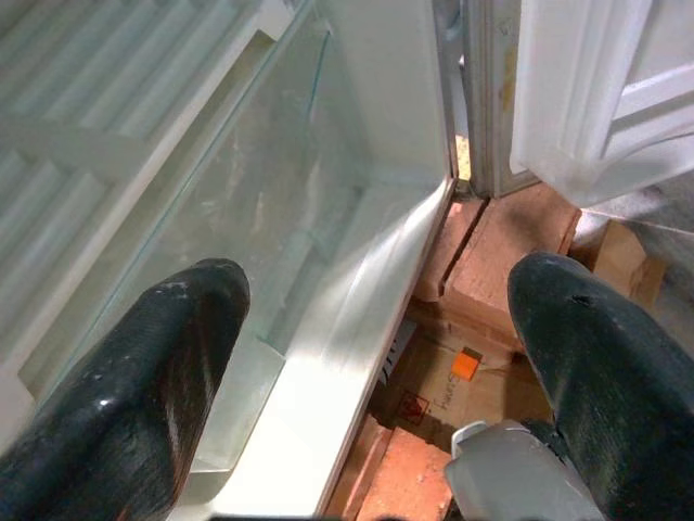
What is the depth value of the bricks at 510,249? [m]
0.491
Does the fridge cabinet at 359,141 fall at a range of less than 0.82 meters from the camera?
yes
